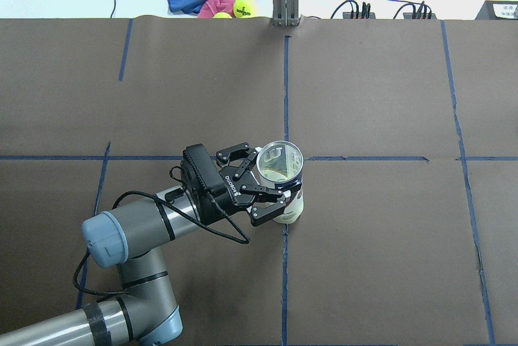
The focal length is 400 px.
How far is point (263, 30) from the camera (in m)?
1.025
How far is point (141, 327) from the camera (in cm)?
63.4
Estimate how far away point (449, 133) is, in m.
0.929
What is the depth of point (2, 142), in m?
0.901
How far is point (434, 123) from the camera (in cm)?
93.3
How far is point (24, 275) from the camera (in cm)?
79.6
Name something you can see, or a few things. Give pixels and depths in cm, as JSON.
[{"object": "yellow spare tennis ball", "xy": [242, 8], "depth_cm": 111.8}, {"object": "aluminium frame post", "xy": [285, 12], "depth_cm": 98.9}, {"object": "blue cloth", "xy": [188, 7], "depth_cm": 117.5}]
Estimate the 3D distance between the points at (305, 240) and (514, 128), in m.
0.559
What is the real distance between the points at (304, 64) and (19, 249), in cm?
75.0
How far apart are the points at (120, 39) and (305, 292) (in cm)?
78.7
